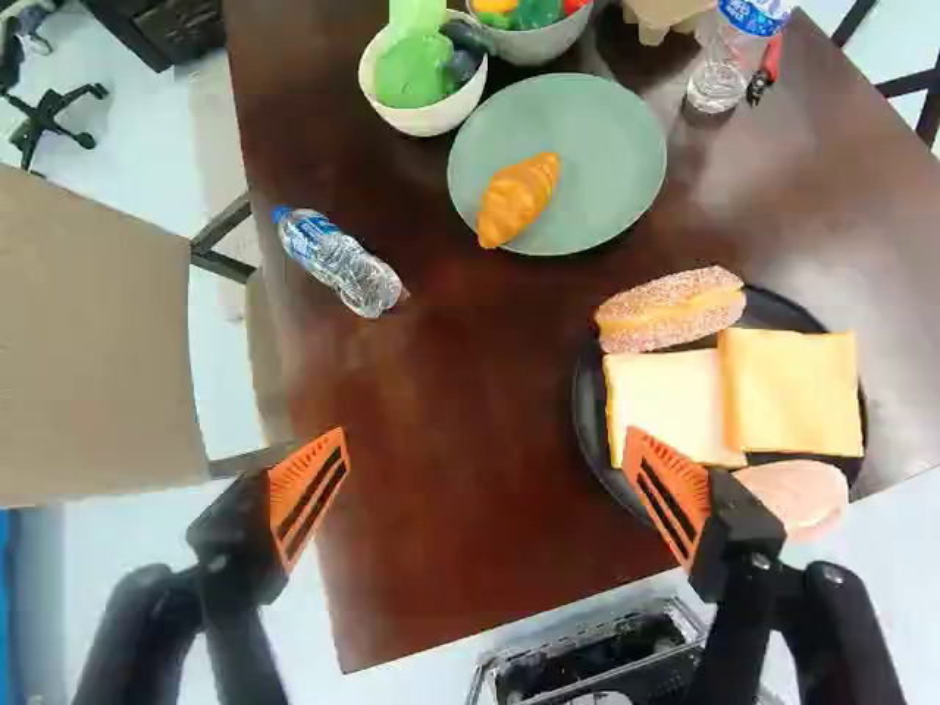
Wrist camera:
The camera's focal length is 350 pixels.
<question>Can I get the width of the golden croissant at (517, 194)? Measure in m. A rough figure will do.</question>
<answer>about 0.06 m</answer>
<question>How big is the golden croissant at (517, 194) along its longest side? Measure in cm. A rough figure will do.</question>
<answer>about 12 cm</answer>
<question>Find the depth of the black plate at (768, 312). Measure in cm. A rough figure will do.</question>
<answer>about 34 cm</answer>
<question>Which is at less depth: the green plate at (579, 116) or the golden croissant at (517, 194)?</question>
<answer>the golden croissant</answer>
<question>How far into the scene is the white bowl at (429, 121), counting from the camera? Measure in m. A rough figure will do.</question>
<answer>about 0.43 m</answer>
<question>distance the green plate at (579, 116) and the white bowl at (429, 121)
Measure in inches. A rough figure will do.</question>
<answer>about 7 in</answer>
